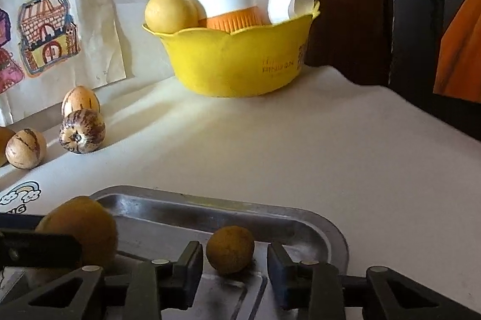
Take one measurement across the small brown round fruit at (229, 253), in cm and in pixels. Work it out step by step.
True span ≈ 3.0 cm
Edge pixels: (227, 277), (232, 225)
Span in the image = sqrt((232 - 227)^2 + (277 - 225)^2) = 52 px
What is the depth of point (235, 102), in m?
0.365
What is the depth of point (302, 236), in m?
0.182
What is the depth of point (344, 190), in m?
0.231
